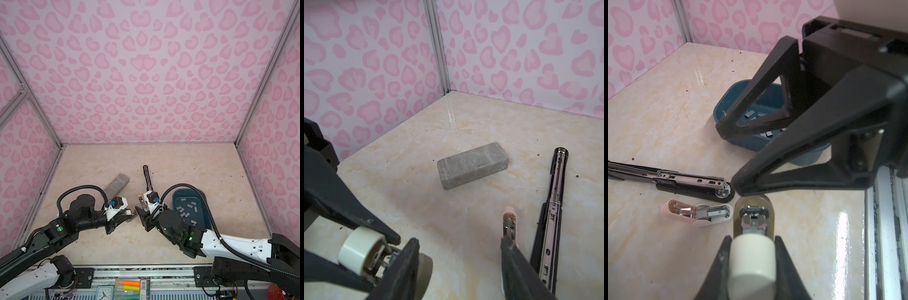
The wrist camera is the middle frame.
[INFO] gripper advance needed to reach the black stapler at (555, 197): 0.17 m
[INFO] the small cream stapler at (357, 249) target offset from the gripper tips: Left by 0.06 m, down by 0.00 m and back by 0.00 m
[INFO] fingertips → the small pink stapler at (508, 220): 0.18 m
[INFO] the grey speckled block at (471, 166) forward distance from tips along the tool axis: 0.26 m
